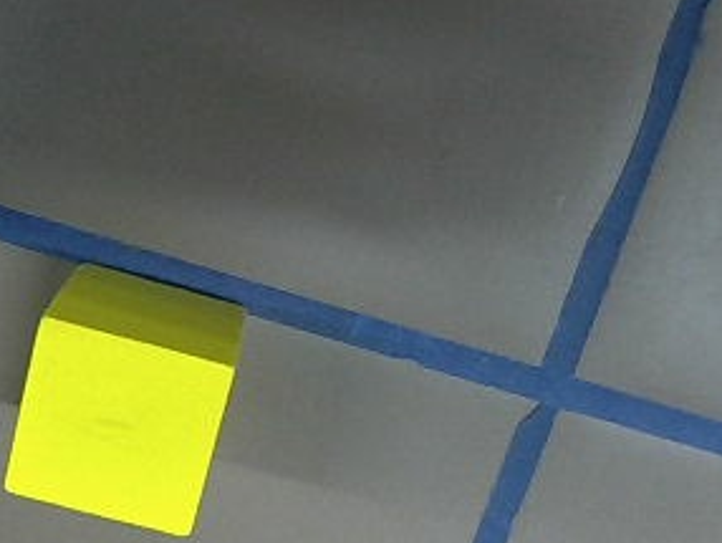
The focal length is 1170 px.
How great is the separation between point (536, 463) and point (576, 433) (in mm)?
14

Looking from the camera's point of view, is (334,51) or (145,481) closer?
(145,481)

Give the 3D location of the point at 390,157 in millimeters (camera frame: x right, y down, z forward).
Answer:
(8, -30, 312)

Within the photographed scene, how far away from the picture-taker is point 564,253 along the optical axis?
1.050 ft

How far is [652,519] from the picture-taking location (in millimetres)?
339

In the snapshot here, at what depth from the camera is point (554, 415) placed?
13.04 inches

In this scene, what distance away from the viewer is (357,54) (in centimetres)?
30.5

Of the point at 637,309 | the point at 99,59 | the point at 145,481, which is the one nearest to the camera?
the point at 145,481

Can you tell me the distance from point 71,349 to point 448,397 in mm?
111

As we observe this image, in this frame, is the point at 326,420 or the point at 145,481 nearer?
the point at 145,481

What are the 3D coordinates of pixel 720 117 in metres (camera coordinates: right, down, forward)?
(0.093, -0.040, 0.312)

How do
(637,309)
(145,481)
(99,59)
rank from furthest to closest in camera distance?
(637,309) → (99,59) → (145,481)

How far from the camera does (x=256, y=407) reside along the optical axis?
328 mm

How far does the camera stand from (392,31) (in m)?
0.30

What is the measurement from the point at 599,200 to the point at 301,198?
79mm

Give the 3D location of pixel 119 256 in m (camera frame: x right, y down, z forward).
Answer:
(-0.066, -0.004, 0.316)

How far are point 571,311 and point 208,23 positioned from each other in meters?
0.12

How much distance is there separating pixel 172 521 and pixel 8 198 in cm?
10.0

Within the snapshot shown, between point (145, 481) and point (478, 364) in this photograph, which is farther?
point (478, 364)

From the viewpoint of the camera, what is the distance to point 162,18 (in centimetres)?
30.1

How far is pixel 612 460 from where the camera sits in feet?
1.10

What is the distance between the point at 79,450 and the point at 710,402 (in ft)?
0.57

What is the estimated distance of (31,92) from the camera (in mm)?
304
